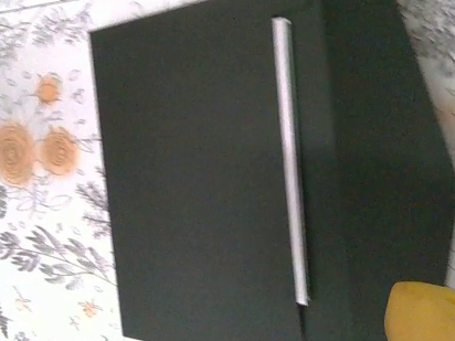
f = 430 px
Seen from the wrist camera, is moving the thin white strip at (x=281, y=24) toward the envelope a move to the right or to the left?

left

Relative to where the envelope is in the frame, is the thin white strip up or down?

up

